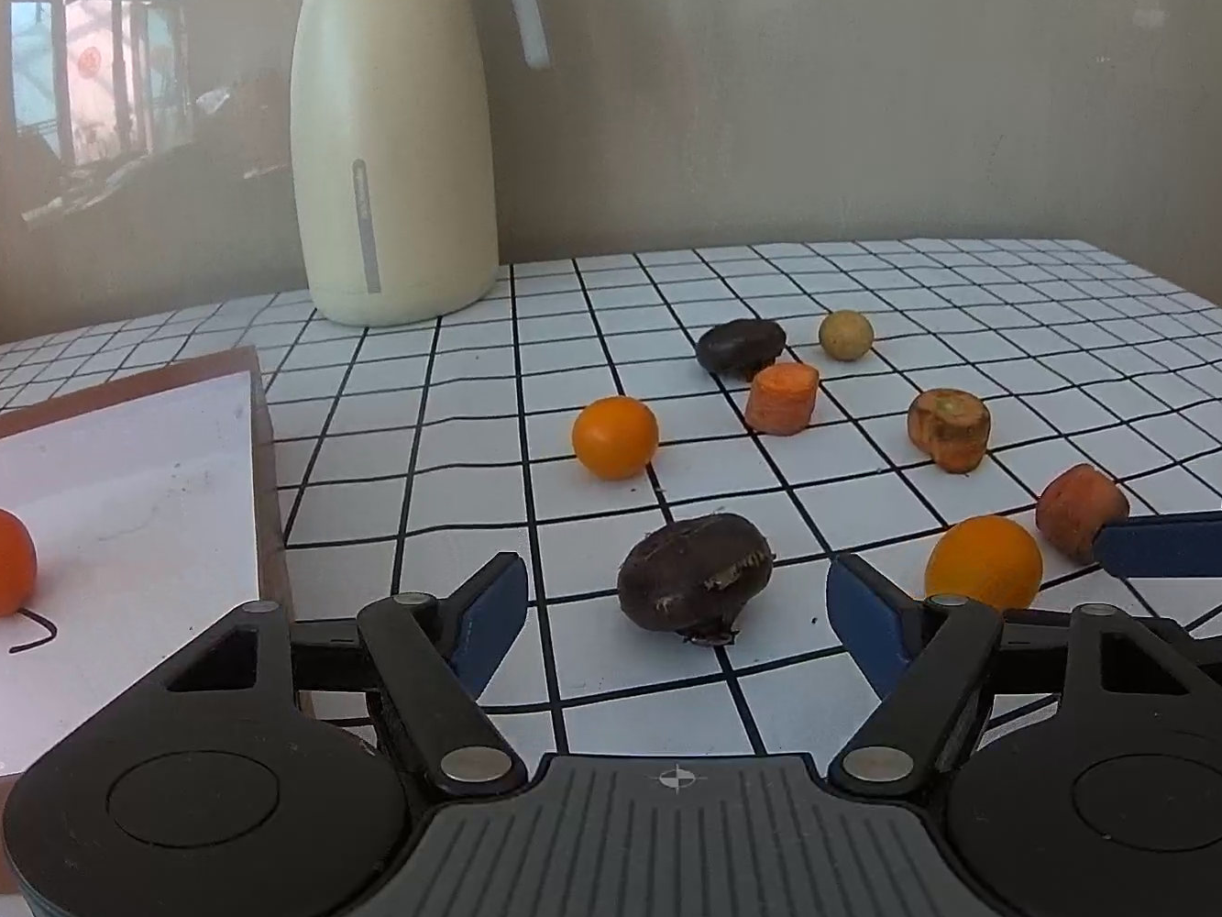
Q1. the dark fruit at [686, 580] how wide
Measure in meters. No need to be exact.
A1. Approximately 0.03 meters.

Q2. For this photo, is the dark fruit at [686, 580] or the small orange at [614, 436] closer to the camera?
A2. The dark fruit.

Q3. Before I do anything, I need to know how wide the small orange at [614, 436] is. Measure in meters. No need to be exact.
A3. Approximately 0.03 meters.

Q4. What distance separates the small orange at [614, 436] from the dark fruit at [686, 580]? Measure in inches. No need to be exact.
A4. Approximately 3 inches.

